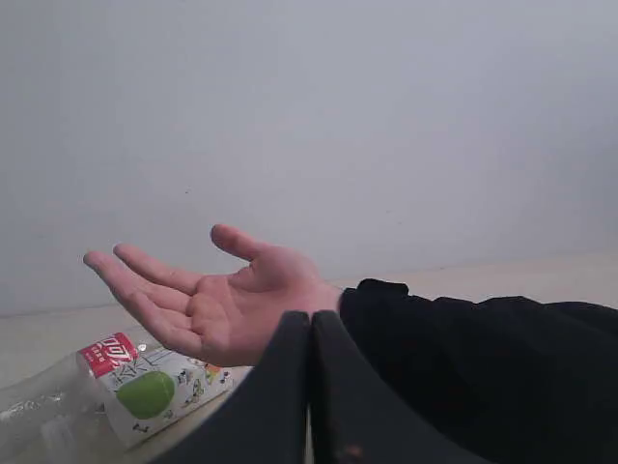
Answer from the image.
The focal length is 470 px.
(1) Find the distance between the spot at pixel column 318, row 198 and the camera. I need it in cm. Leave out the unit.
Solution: 67.9
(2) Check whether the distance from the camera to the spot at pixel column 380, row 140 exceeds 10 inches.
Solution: yes
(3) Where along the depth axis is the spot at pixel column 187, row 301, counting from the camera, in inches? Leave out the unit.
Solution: 11.7
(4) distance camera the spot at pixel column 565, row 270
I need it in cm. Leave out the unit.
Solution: 66.8
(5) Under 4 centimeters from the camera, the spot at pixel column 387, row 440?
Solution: no
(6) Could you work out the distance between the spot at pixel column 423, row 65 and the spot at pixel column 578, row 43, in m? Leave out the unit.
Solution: 0.196
